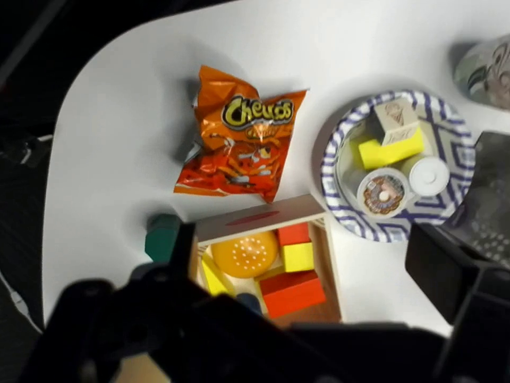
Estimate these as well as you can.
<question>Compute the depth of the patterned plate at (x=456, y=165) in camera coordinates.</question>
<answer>It's roughly 40.1 cm from the lens.</answer>
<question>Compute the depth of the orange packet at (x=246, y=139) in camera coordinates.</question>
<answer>It's roughly 35.7 cm from the lens.</answer>
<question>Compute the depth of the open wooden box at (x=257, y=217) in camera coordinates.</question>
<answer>It's roughly 38.7 cm from the lens.</answer>
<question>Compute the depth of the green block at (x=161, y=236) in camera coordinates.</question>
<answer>It's roughly 38.3 cm from the lens.</answer>
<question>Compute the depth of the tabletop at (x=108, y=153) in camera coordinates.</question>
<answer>It's roughly 39.2 cm from the lens.</answer>
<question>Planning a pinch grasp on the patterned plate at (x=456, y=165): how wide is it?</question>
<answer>16.0 cm, roughly.</answer>
